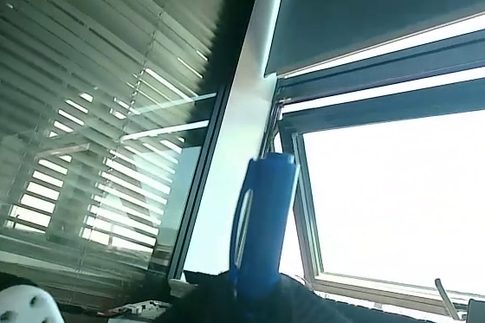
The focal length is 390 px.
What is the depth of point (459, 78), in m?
0.65
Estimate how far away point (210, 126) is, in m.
0.85
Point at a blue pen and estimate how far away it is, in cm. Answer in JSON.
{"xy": [255, 225], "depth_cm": 11.5}
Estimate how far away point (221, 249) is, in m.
0.86
